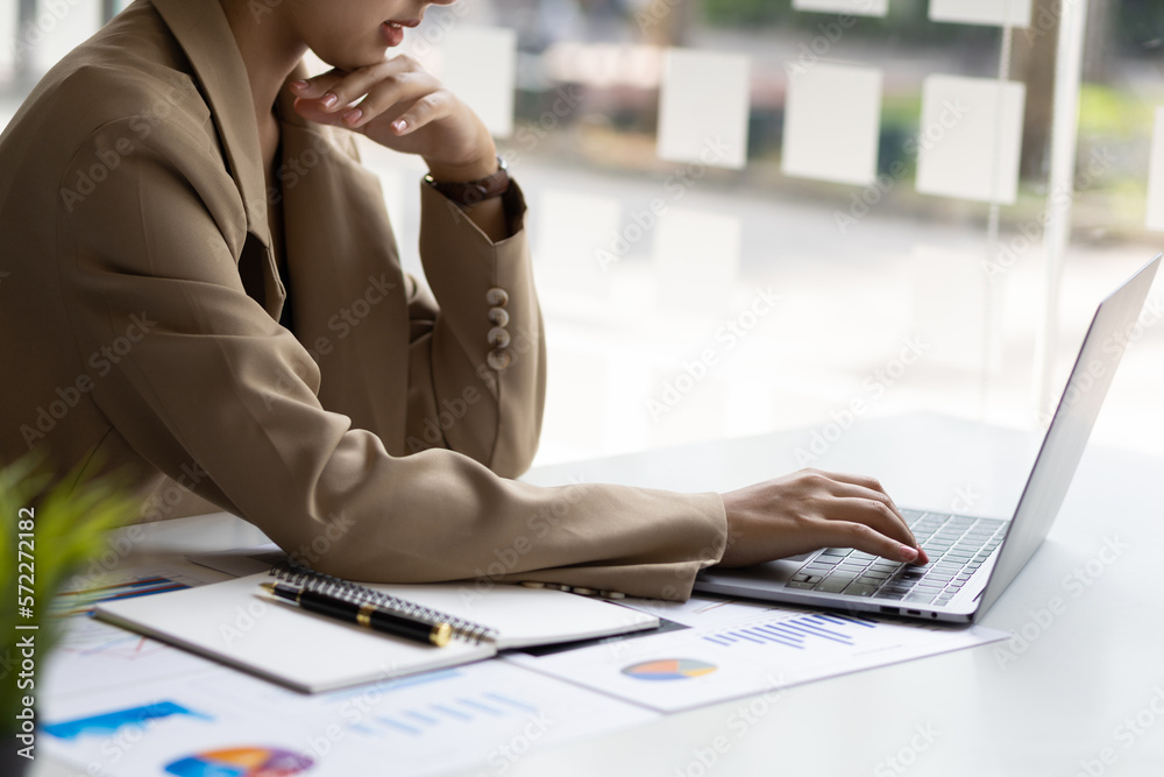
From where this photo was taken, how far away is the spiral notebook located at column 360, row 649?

It's roughly 126.3cm from the lens.

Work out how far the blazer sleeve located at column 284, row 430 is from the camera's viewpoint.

Around 139.8cm.

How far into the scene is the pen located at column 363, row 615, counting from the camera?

129.8cm, roughly.

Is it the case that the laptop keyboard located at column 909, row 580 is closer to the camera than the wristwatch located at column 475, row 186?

Yes

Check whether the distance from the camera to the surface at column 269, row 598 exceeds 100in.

No

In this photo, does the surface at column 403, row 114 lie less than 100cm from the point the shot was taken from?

No

